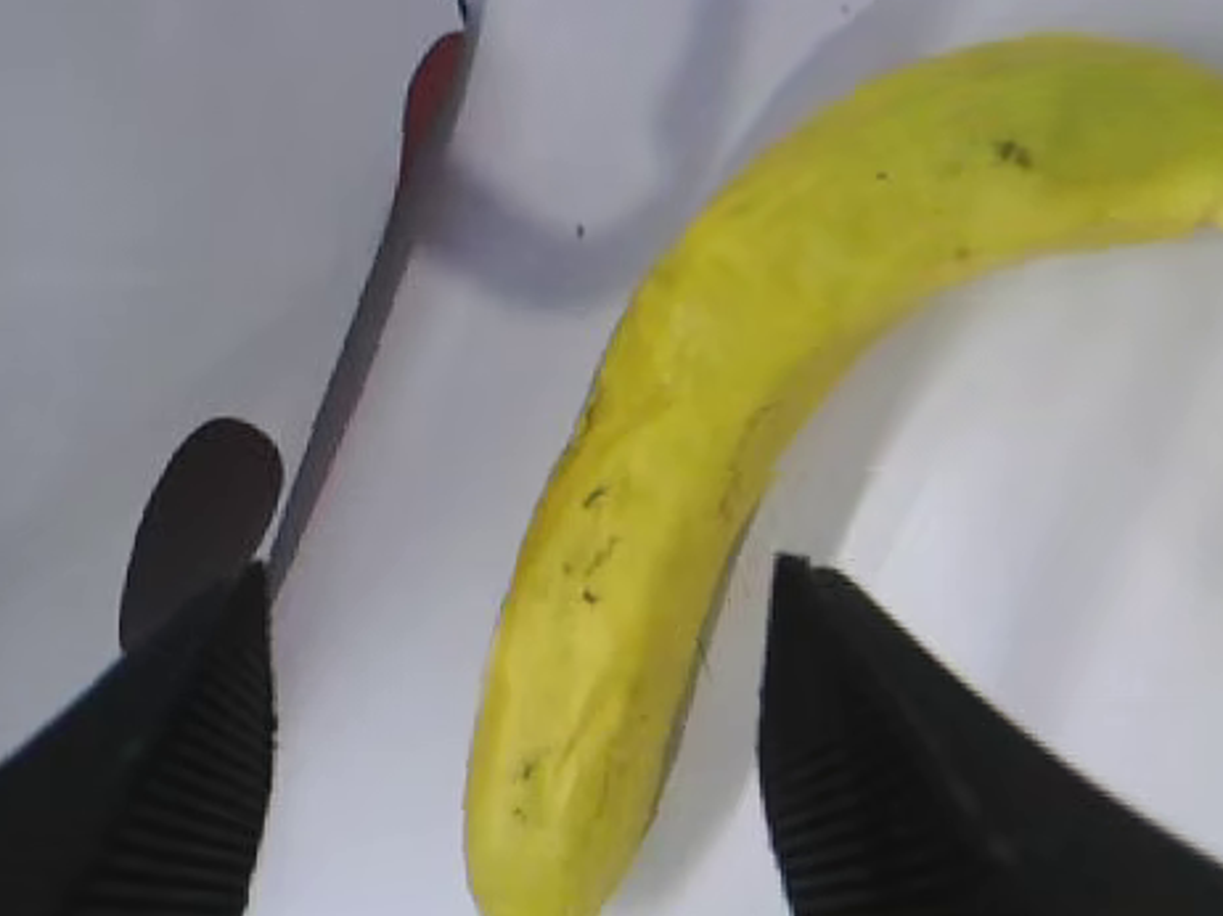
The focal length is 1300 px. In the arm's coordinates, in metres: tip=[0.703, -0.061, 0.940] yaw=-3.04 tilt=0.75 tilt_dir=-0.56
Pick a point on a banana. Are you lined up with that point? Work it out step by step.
Banana: pixel (782, 403)
Going straight down, the gripper lands at: (925, 529)
Gap right in the picture ≈ -0.013 m
Gap up in the picture ≈ 0.022 m
Picture right, in the arm's axes = (cos(yaw), sin(yaw)) = (cos(-3.04), sin(-3.04)) = (-0.995, -0.101)
Picture up, in the arm's axes = (-sin(yaw), cos(yaw)) = (0.101, -0.995)
Move = gap right * picture right + gap up * picture up = -0.013 * (-0.995, -0.101) + 0.022 * (0.101, -0.995) = (0.015, -0.021) m
Target = tip + move = (0.703, -0.061) + (0.015, -0.021) = (0.718, -0.082) m
Distance to move = sqrt(0.015^2 + (-0.021)^2) = 0.026 m
Lined up (within 0.02 m)? 0.026 >= 0.02, so no
